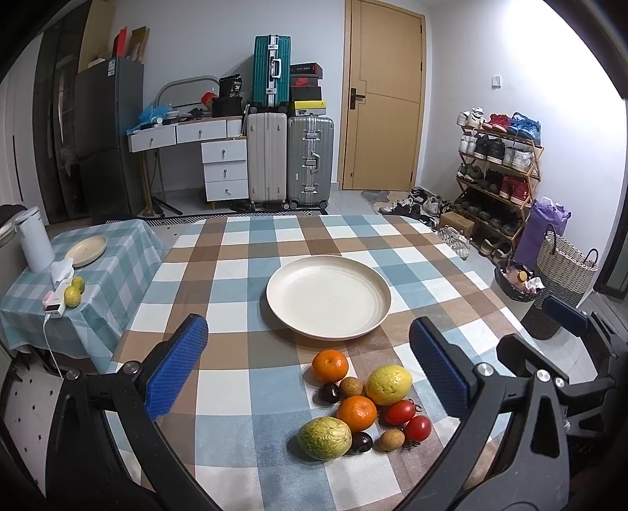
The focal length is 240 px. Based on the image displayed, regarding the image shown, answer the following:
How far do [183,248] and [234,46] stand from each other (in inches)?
94.14

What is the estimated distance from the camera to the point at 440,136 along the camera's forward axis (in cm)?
270.9

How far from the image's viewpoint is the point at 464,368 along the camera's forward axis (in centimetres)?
6.2

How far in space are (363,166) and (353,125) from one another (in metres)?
0.578

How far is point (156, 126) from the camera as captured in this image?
1.605 metres

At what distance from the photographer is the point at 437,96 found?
2579 mm

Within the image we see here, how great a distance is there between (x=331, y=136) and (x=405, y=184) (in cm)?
175.2

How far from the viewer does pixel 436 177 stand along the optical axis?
9.632 feet

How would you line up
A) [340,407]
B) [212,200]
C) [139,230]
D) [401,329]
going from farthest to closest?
1. [212,200]
2. [139,230]
3. [401,329]
4. [340,407]

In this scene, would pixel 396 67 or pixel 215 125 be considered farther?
pixel 396 67

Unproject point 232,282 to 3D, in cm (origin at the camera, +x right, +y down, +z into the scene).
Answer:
(-15.4, 7.3, 47.5)

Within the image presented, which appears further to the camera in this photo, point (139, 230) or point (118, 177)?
point (118, 177)

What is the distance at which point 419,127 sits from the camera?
295.3 cm

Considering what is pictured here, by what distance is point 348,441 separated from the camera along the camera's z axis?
0.180 meters

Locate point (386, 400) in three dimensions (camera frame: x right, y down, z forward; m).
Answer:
(0.091, 0.178, 0.229)

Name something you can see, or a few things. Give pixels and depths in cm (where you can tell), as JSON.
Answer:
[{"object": "empty cream plate", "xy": [328, 296], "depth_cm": 44.6}, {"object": "small plate", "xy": [86, 250]}, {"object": "yellow lemon", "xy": [389, 383], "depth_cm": 23.6}, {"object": "woven basket", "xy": [565, 267]}, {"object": "white kettle", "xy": [34, 242]}, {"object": "side table", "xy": [114, 252], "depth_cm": 73.5}]

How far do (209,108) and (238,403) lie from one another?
2389 millimetres

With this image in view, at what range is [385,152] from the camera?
307.2 cm
